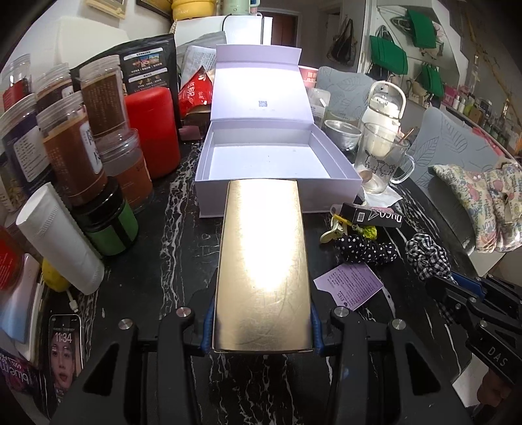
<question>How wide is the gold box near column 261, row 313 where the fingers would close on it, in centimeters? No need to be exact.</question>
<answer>4 centimeters.</answer>
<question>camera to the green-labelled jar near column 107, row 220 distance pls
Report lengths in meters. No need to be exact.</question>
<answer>0.17 meters.</answer>
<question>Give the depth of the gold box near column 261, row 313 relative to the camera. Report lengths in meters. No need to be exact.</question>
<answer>0.08 meters.</answer>
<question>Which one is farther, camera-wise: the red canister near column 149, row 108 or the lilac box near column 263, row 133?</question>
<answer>The lilac box.</answer>
